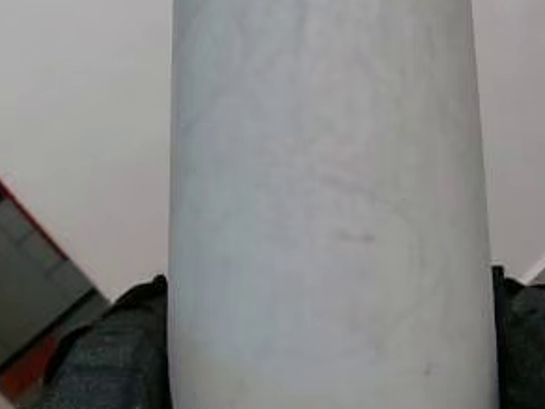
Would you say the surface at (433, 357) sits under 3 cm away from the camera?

no

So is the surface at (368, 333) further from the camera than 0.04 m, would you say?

yes

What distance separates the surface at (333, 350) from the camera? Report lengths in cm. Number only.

7.3

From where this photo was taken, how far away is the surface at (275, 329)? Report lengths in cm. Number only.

7.4

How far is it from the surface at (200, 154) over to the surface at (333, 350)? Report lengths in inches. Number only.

1.0

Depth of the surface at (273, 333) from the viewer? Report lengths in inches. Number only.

2.9

